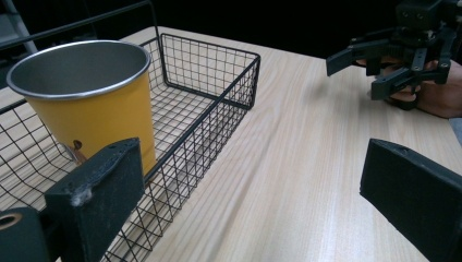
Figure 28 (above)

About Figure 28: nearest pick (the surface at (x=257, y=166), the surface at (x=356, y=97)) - the surface at (x=257, y=166)
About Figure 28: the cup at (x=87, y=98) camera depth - 133 mm
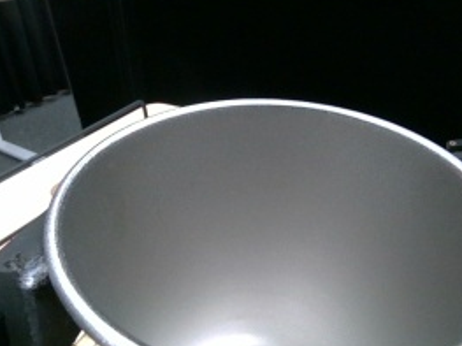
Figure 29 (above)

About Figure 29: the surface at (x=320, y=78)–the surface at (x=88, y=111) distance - 1009 mm
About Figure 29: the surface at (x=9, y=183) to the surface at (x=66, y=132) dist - 1799 mm
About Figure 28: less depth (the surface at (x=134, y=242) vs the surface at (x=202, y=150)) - the surface at (x=134, y=242)
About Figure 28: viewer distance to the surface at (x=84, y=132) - 150 mm
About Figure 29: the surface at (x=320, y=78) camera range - 871 mm
